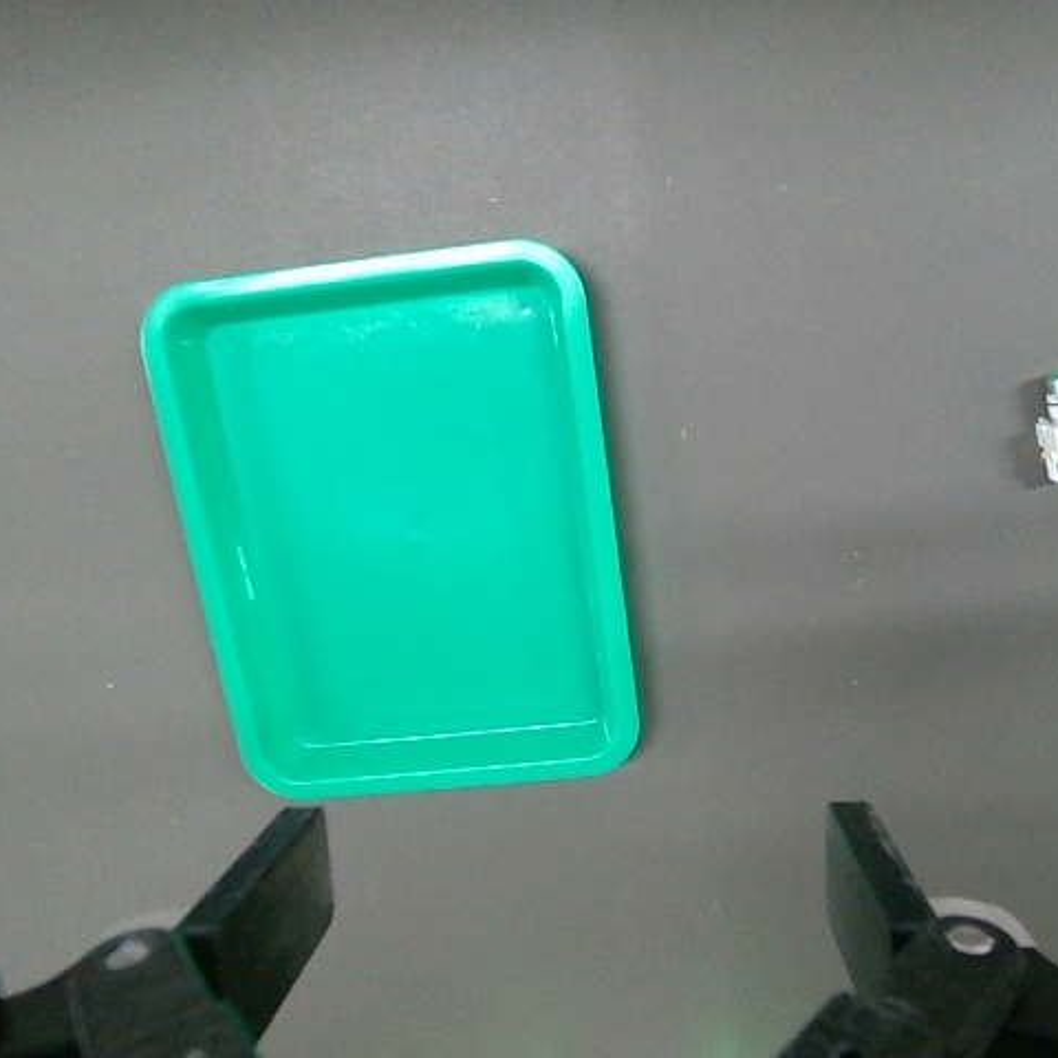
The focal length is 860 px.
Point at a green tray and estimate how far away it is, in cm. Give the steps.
Pixel: (380, 428)
Opposite edges: (356, 263), (424, 787)
Span in pixels = √((424 - 356)² + (787 - 263)²) = 528 px
True span ≈ 33.2 cm
Depth = focal length × true span / span in pixels = 860 × 33.2 / 528 = 54.1 cm
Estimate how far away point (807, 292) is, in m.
0.504
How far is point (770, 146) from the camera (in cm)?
48.6
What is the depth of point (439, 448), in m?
0.536
